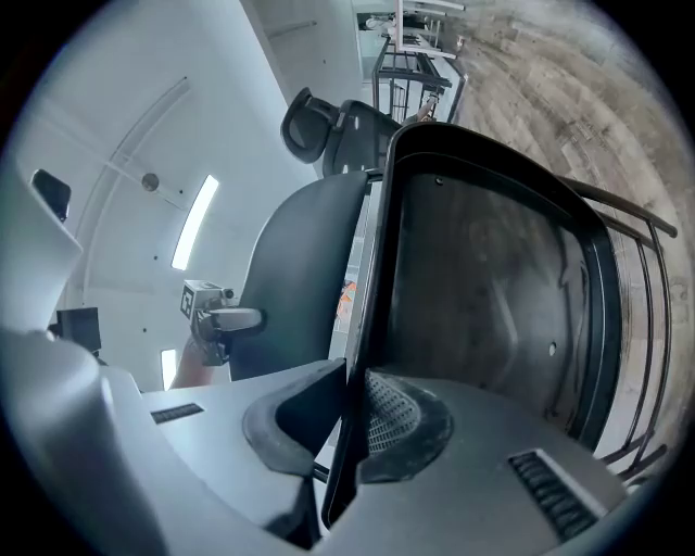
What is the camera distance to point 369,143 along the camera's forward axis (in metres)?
0.522

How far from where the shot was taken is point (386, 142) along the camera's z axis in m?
0.552

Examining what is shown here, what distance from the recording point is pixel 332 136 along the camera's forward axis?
0.469 m

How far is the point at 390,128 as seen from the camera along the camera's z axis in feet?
1.824

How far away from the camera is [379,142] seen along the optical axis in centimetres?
54.0

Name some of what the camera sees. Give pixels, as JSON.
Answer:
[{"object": "backrest", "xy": [293, 272]}]
